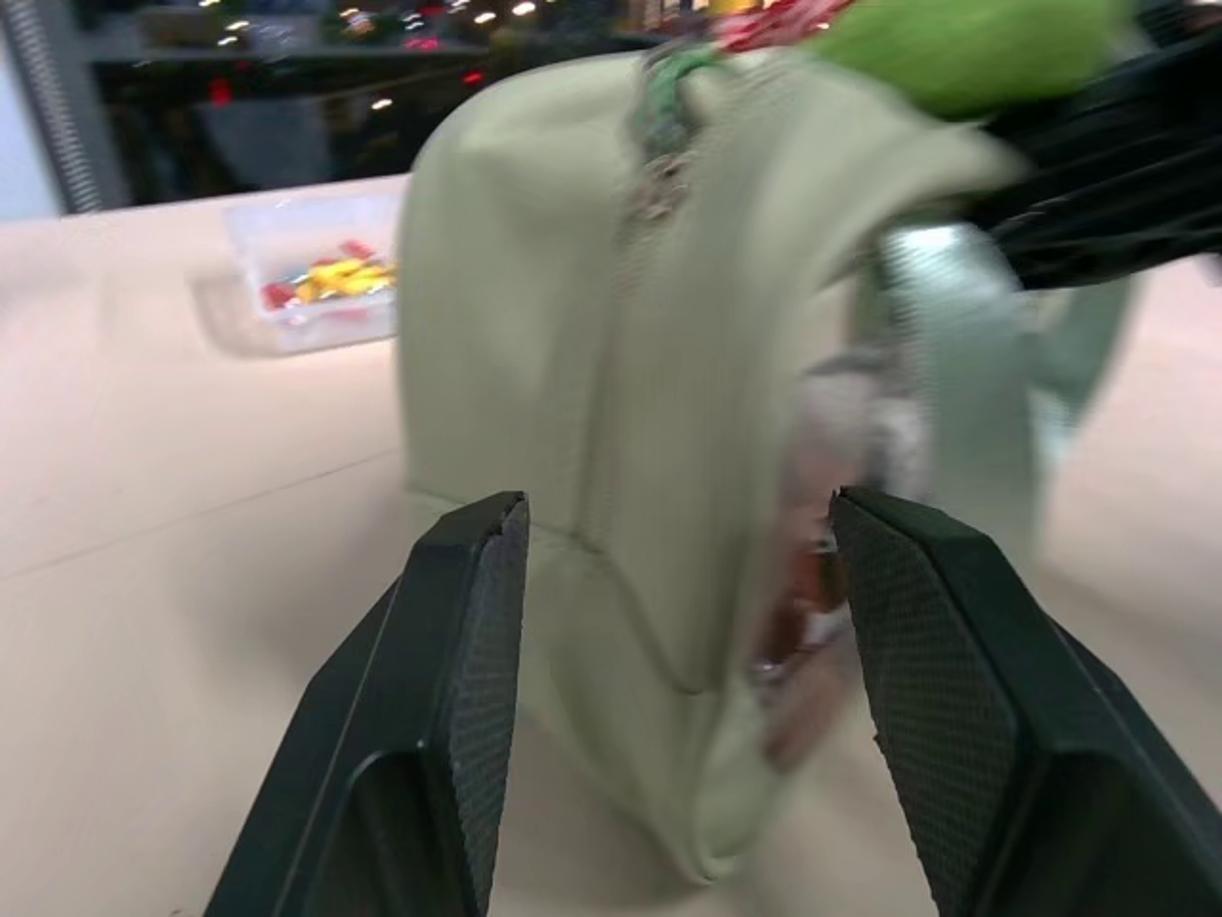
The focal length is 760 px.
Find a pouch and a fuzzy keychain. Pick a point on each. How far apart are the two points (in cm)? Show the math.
Pouch: at (631, 383), depth ~ 11.9 cm
Fuzzy keychain: at (953, 46), depth ~ 11.9 cm
Difference in the image plane ~ 7.5 cm
Depth difference = 11.9 - 11.9 = 0.0 cm
Total distance = sqrt(difference in the image plane**2 + depth difference**2) = sqrt(7.5**2 + 0.0**2) = 7.5 cm
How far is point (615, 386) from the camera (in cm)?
12.2
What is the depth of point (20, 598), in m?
0.225
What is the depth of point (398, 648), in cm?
6.7
